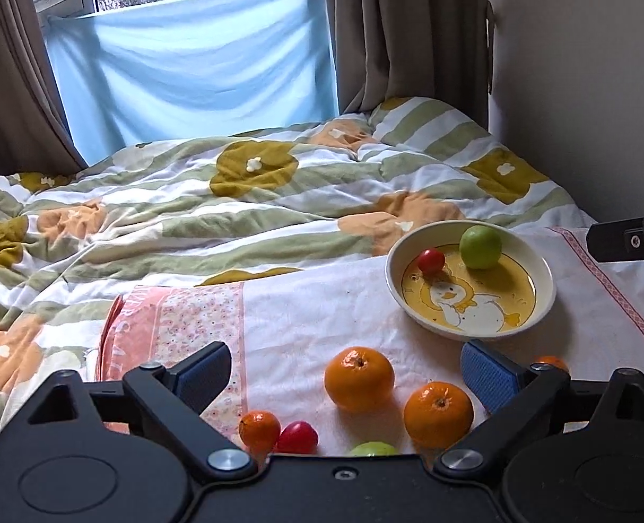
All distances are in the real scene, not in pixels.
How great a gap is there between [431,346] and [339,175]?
2.132 ft

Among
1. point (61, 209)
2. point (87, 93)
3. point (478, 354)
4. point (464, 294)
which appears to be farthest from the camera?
point (87, 93)

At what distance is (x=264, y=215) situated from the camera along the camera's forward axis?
3.020 feet

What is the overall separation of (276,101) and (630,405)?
1.614 meters

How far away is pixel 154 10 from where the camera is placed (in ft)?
3.923

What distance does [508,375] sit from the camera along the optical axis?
0.099 m

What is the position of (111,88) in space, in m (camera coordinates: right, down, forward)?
(-0.870, -0.695, 1.339)

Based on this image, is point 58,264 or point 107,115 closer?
point 58,264

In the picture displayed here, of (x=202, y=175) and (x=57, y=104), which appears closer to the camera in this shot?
(x=202, y=175)

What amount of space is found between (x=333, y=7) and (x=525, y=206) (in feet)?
3.057

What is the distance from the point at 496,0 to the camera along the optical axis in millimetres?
1135

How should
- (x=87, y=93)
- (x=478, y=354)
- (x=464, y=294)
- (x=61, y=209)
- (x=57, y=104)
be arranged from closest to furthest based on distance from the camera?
(x=478, y=354) → (x=464, y=294) → (x=61, y=209) → (x=57, y=104) → (x=87, y=93)

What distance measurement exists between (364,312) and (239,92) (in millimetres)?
1320

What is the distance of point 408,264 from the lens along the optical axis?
0.473 m

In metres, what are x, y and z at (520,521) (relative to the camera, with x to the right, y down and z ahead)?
(0.028, 0.038, 0.043)

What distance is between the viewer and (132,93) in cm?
137.4

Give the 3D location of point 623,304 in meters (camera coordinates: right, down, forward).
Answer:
(0.371, 0.055, 0.384)

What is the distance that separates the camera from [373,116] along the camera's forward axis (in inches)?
52.18

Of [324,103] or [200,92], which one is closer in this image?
[200,92]

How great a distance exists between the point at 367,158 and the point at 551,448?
1109 millimetres

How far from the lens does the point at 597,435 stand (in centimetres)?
5.8

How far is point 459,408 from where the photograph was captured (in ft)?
0.941

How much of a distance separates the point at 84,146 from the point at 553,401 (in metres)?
1.798
